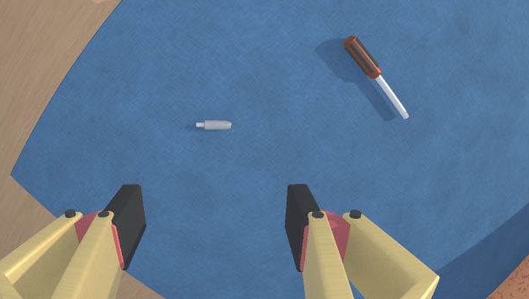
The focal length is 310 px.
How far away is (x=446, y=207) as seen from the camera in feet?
1.543

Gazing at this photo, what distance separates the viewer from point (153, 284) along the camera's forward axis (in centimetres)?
45.8

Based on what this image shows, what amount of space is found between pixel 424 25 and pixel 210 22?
0.289m

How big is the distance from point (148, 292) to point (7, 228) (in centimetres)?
74.4

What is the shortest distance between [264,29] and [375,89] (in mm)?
164

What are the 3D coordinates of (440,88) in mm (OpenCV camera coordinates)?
(258, -90, 405)

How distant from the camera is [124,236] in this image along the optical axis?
0.111 m

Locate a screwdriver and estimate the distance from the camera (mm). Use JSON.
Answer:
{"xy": [371, 69], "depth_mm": 366}

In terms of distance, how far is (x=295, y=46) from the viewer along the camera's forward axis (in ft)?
1.214

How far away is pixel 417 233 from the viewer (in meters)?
0.479

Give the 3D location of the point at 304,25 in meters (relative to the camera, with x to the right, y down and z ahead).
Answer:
(0.051, -0.151, 0.363)

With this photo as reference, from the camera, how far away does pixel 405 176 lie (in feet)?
1.448

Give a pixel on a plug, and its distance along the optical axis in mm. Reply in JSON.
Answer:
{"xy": [215, 124], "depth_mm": 379}

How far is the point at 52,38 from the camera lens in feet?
2.881

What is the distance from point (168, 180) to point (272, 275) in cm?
22.3

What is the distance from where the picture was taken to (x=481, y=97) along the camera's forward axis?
1.366 ft
